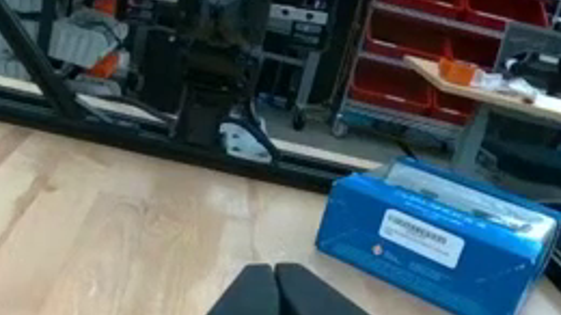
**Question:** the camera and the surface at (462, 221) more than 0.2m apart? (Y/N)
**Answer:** Y

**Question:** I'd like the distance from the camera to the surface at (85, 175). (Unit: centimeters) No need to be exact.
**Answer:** I'd say 63cm.

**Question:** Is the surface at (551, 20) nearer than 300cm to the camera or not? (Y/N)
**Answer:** N

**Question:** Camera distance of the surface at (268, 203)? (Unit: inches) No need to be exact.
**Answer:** The camera is 27in from the surface at (268, 203).

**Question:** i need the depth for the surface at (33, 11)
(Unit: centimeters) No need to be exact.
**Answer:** Its depth is about 247cm.

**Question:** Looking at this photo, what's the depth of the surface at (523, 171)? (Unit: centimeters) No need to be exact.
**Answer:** Around 311cm.

